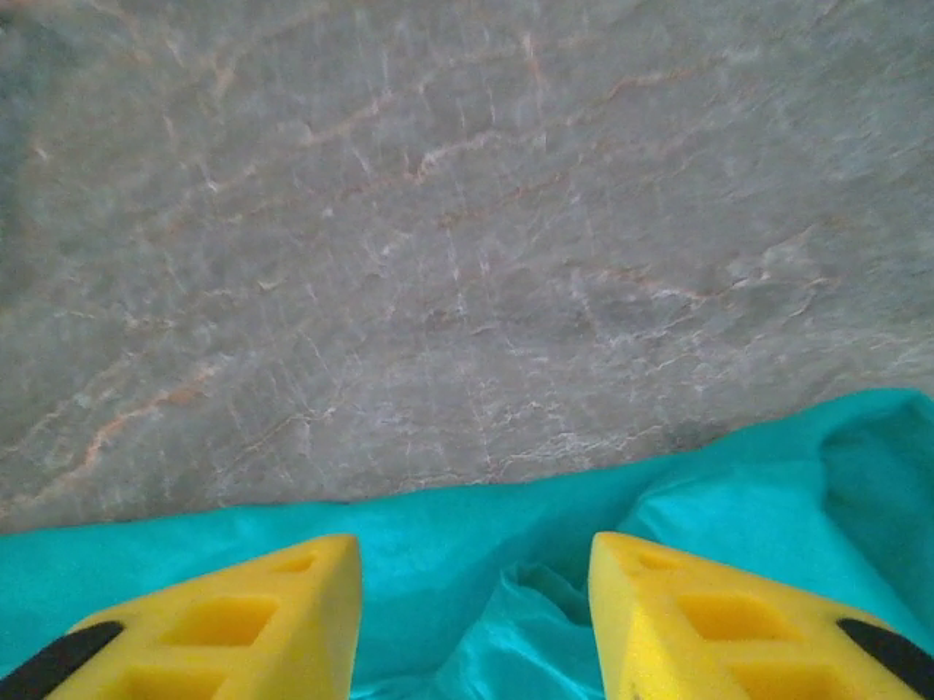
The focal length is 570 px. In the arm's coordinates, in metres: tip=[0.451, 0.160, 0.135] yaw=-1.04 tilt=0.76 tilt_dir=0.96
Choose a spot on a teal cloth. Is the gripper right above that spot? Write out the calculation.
Teal cloth: pixel (815, 499)
Spot straight below the gripper: (590, 517)
Offset right in the picture: about 0.059 m
Offset up in the picture: about 0.008 m
Picture right, in the arm's axes = (cos(yaw), sin(yaw)) = (cos(-1.04), sin(-1.04)) = (0.506, -0.862)
Picture up, in the arm's axes = (-sin(yaw), cos(yaw)) = (0.862, 0.506)
Move = offset right * picture right + offset up * picture up = 0.059 * (0.506, -0.862) + 0.008 * (0.862, 0.506) = (0.037, -0.047) m
New position = tip + move = (0.451, 0.160) + (0.037, -0.047) = (0.488, 0.113) m
Distance to move = sqrt(0.037^2 + (-0.047)^2) = 0.060 m
Lined up (within 0.02 m)? 0.060 >= 0.02, so no
